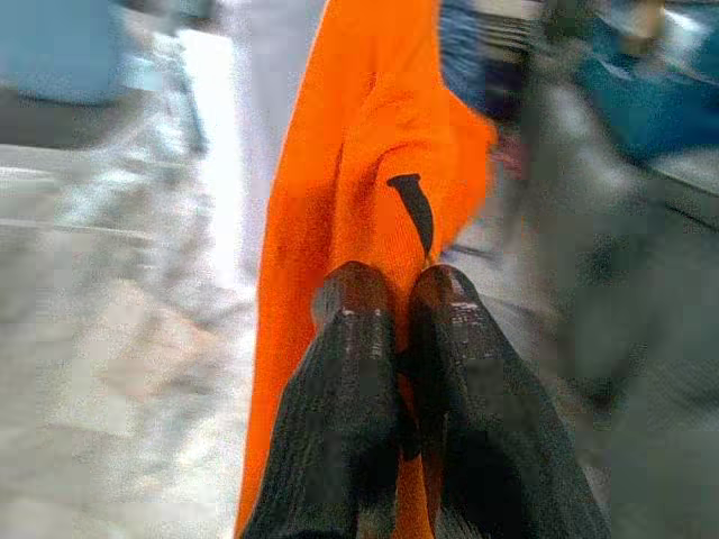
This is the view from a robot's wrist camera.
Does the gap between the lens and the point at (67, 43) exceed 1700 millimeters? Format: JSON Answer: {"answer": false}
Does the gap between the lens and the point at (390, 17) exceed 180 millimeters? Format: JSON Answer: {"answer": false}
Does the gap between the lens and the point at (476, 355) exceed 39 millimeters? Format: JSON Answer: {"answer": true}
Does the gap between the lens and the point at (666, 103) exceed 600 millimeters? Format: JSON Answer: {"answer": true}
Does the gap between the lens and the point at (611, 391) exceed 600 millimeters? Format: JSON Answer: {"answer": true}
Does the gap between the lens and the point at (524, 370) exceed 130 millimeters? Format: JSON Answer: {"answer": false}
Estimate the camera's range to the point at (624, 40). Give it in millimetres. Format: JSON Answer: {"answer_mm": 891}
